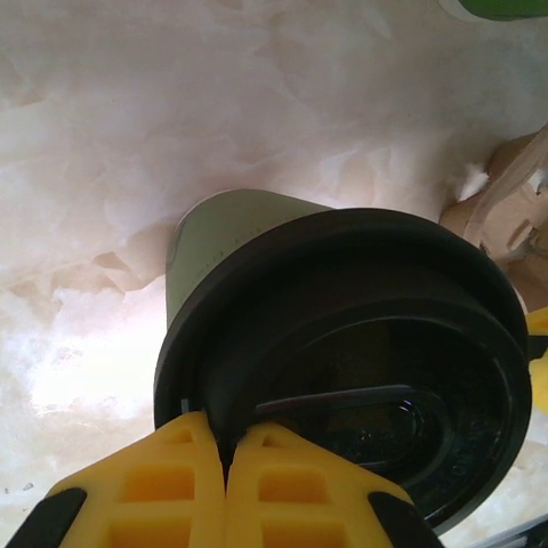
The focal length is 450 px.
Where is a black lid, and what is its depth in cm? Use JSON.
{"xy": [360, 328], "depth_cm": 8.5}
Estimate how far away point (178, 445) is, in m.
0.08
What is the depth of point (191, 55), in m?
0.18
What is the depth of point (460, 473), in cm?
10.2
